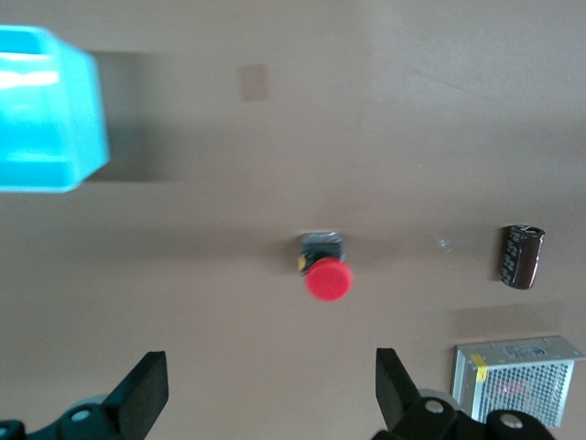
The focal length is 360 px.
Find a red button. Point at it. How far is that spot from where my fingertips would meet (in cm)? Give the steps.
Where the fingertips would meet: pixel (273, 358), depth: about 16.4 cm
Red button: pixel (330, 277), depth: about 29.0 cm
Forward = object depth - fingertip depth = 29.0 - 16.4 = 12.6 cm
Right of the fingertips: about 3.9 cm
Down from the fingertips: about -1.9 cm
Total distance = sqrt(forward^2 + right^2 + down^2) = sqrt(12.6^2 + 3.9^2 + (-1.9)^2) = 13.3 cm
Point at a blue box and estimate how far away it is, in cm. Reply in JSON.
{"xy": [53, 141], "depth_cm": 31.5}
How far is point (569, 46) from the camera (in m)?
0.314
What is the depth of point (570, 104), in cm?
33.1
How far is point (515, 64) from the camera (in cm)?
31.6
